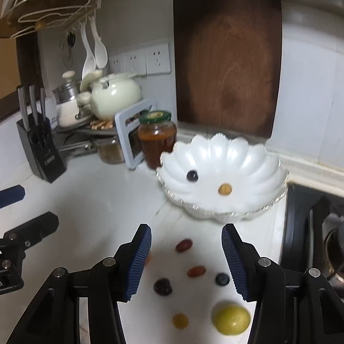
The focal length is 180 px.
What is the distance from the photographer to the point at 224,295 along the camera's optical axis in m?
0.21

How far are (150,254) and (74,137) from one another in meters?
0.61

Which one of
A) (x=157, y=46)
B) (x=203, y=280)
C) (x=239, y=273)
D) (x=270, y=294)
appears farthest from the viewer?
(x=157, y=46)

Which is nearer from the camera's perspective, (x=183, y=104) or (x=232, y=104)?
(x=232, y=104)

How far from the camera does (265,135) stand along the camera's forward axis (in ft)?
1.29

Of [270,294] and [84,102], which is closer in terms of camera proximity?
[270,294]

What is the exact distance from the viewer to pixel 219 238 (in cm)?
29.9

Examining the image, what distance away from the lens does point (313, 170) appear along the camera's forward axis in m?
0.38

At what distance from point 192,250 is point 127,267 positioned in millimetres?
237

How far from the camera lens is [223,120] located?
0.44 metres

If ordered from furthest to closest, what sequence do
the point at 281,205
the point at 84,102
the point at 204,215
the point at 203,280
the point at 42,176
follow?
the point at 42,176 > the point at 84,102 > the point at 281,205 > the point at 204,215 > the point at 203,280

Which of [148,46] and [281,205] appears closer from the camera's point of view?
[281,205]

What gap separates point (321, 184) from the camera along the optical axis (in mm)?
365

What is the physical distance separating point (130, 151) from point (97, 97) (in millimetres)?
185

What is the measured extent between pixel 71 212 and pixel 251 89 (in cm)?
52.4

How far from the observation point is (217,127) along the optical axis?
0.46 m

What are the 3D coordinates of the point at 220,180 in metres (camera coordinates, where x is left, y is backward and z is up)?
(-0.117, -0.422, -0.019)

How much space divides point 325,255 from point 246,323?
0.20 metres

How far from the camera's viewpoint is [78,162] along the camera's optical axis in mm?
588

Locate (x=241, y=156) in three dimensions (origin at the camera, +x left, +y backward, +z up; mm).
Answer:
(-185, -454, 44)

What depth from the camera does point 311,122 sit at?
334 millimetres

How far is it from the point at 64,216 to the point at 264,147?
0.53 m

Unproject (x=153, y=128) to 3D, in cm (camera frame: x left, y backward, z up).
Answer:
(4.5, -42.3, 10.4)
